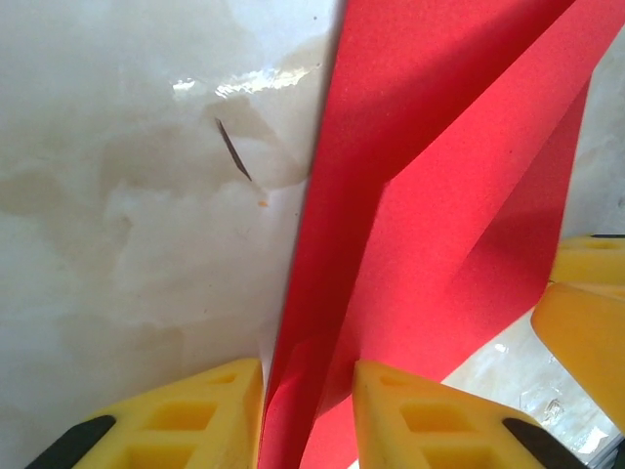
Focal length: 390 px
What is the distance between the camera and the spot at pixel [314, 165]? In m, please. Maybe 0.082 m.
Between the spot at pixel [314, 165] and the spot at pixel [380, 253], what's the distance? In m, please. 0.026 m
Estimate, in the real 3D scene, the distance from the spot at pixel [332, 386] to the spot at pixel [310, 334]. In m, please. It comes to 0.014 m.
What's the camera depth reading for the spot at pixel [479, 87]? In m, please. Roughly 0.097 m from the viewpoint.
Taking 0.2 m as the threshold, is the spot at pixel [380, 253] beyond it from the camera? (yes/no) no
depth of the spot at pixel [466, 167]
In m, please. It's roughly 0.100 m from the lens.
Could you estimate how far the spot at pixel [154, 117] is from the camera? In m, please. Looks like 0.065 m.
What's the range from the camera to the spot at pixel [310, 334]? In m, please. The camera is 0.096 m from the spot at pixel [310, 334].
